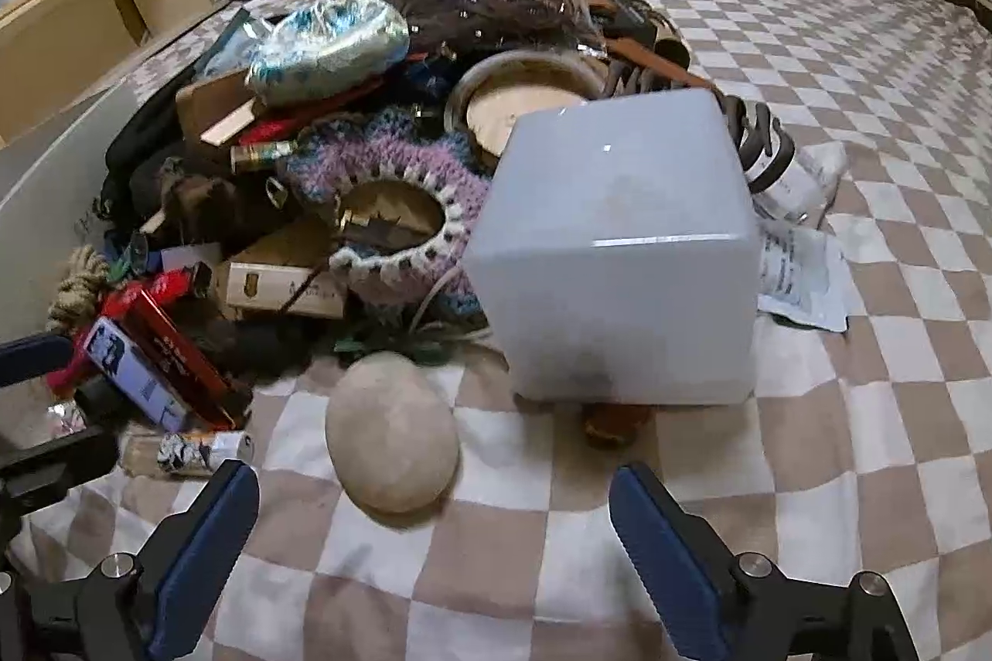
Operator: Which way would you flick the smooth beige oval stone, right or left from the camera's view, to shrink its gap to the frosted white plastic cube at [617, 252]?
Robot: Right
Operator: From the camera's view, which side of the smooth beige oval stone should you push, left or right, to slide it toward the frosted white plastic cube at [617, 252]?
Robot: Left
